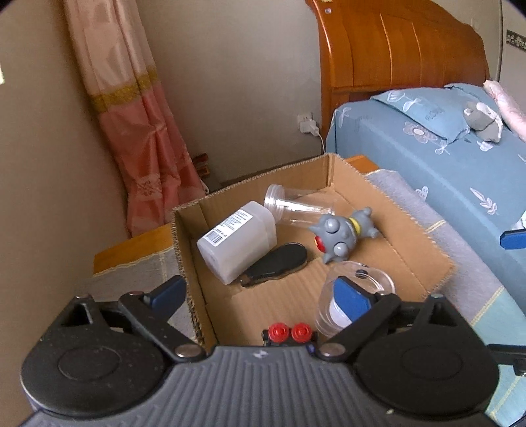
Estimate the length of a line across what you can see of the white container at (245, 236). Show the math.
Actual span ~ 6.2 cm
Edge pixels: (223, 220), (256, 260)
Span in the image = sqrt((256 - 223)**2 + (260 - 220)**2) = 52 px
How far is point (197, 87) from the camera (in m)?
0.909
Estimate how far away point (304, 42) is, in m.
0.902
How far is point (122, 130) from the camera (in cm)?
62.5
